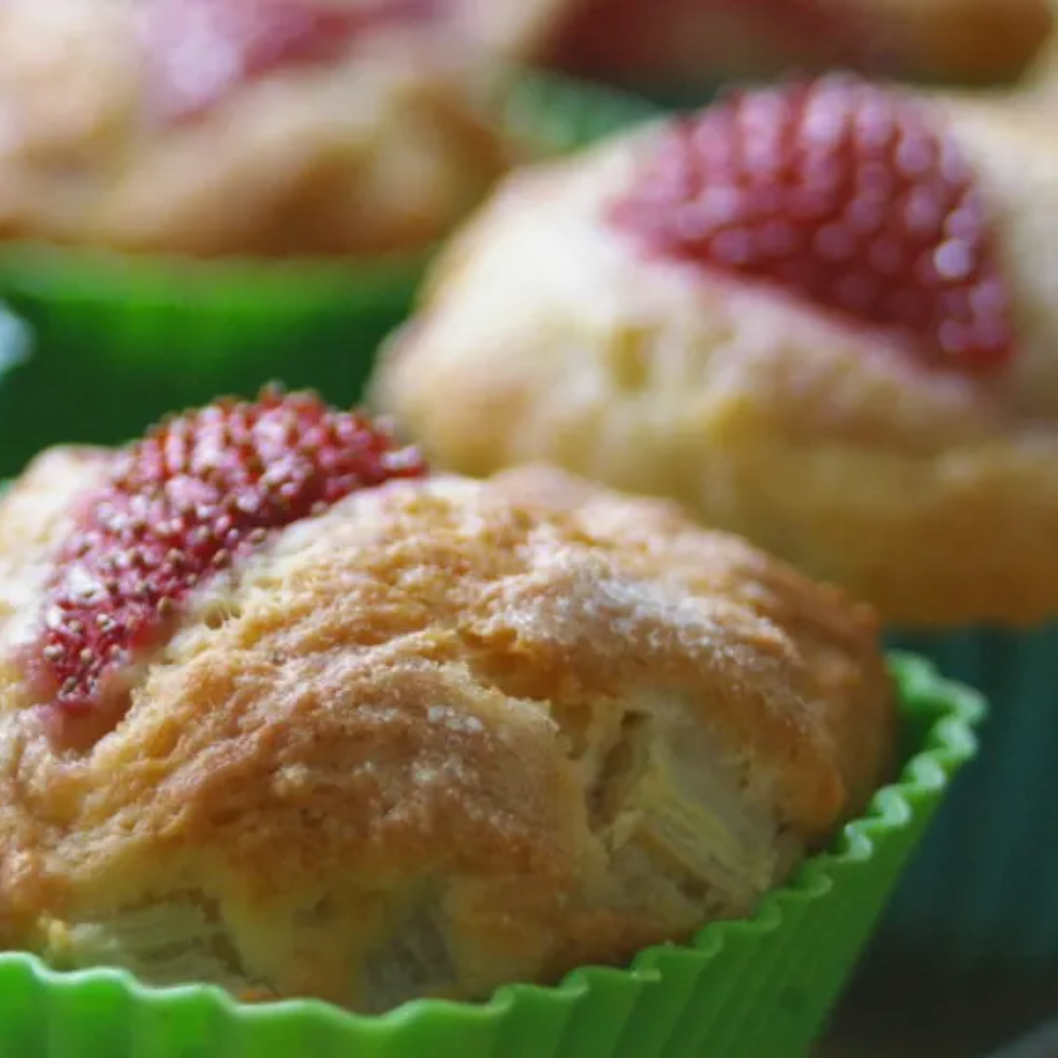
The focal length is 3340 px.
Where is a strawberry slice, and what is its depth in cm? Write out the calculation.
Position in the image: (833, 213)
Endpoints: (663, 139), (1007, 287)
Size in pixels = √((1007 - 663)² + (287 - 139)²) = 374 px
Actual size ≈ 2.3 cm
Depth = focal length · actual size / size in pixels = 3340 · 2.3 / 374 = 20.5 cm
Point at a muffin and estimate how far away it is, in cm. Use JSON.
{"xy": [305, 717], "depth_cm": 15.6}
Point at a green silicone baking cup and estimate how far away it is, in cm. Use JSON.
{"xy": [181, 303], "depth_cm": 24.5}
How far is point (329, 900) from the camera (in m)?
0.153
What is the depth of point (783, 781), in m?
0.162
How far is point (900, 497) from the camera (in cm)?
19.4
